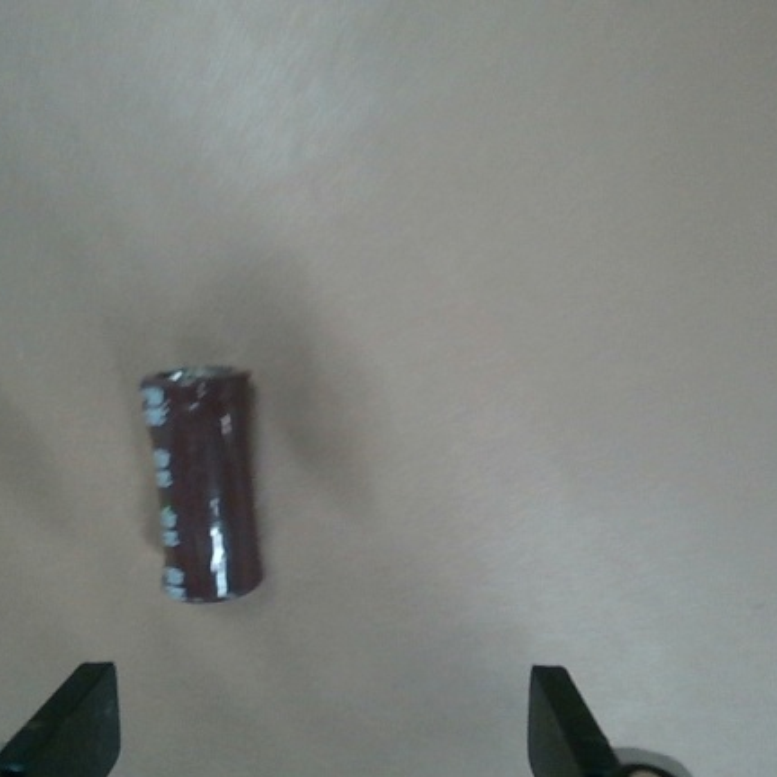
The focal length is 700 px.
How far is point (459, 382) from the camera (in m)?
0.21
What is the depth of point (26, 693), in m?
0.22
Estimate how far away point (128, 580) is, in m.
0.22
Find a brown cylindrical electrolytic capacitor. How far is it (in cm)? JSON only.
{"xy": [195, 405], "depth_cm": 18.1}
